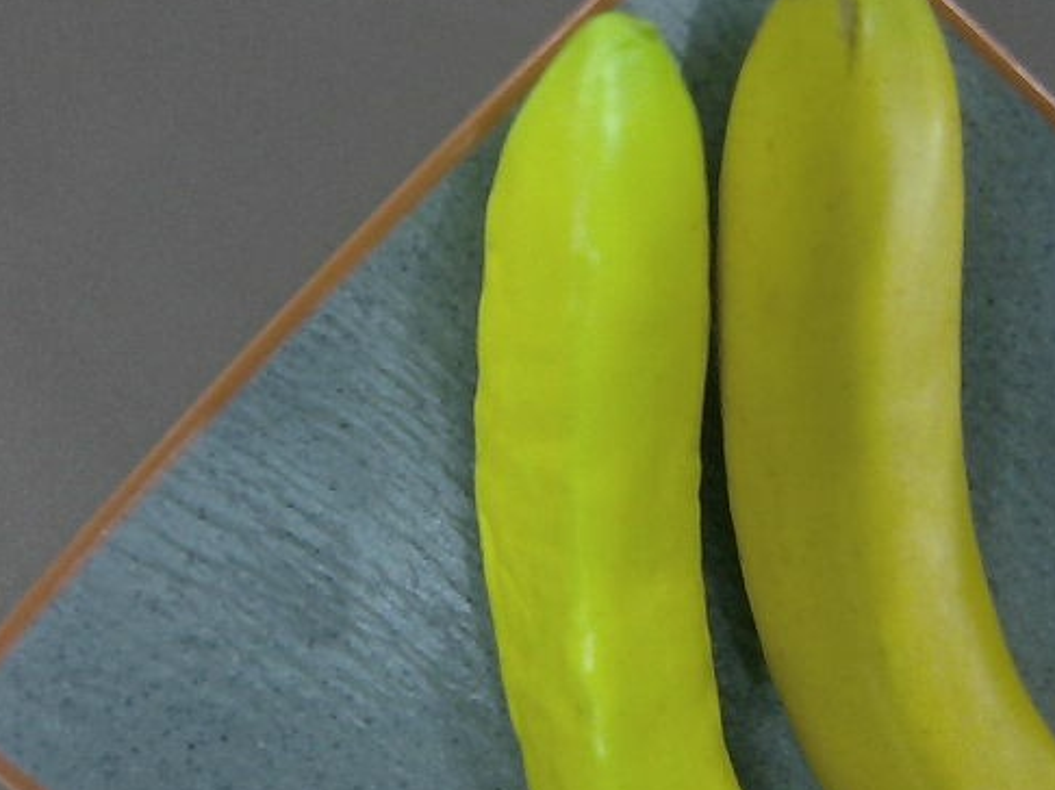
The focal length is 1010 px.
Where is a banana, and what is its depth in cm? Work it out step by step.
Pixel: (598, 257)
Edge pixels: (476, 450), (697, 432)
Apparent size = sqrt((697 - 476)^2 + (450 - 432)^2) = 222 px
Actual size ≈ 3.7 cm
Distance = focal length * actual size / apparent size = 1010 * 3.7 / 222 = 16.8 cm
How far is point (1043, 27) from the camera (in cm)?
23.3
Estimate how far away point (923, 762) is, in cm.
16.6
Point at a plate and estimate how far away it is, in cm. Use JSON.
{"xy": [250, 660], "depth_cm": 18.4}
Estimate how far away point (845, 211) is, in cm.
15.5
